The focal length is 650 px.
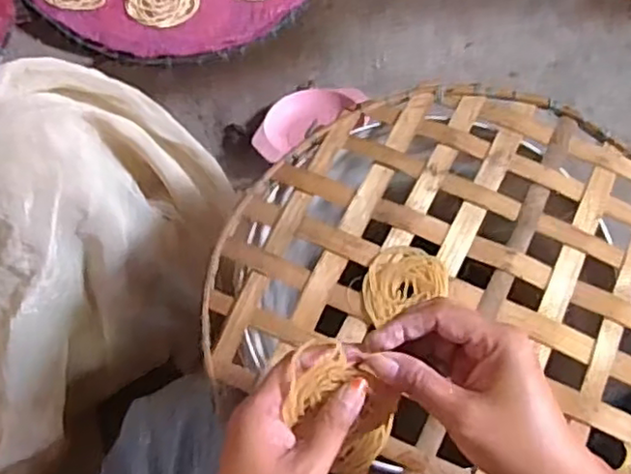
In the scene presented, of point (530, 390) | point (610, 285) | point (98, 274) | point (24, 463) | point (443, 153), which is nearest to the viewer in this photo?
point (530, 390)

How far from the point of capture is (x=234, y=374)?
496mm

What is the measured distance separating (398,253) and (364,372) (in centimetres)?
16.1

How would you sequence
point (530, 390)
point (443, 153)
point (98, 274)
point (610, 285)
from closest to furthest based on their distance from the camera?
point (530, 390) < point (610, 285) < point (443, 153) < point (98, 274)

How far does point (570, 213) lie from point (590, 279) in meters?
0.057

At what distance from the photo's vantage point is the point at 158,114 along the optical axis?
2.286 ft

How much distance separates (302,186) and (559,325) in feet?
0.773

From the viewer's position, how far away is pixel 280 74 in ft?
3.611

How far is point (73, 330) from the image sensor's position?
2.279 ft

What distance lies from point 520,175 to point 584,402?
0.627 ft

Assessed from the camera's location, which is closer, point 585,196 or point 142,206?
point 585,196

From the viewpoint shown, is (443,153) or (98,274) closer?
(443,153)

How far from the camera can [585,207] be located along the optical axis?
520 mm

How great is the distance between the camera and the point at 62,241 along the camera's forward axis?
0.619 meters

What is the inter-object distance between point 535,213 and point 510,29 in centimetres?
65.3

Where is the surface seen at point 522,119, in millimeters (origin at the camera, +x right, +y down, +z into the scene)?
(181, -102, 559)

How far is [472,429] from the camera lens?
0.332 m

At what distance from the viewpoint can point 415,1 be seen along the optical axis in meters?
1.110

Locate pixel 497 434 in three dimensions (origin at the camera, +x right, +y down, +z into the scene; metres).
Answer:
(0.095, 0.103, 0.329)

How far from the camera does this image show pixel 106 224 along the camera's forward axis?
626 mm

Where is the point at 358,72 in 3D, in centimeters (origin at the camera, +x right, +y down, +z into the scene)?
(7.2, -26.8, 107.5)

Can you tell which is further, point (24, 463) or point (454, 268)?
point (24, 463)

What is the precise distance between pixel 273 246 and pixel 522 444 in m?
0.270
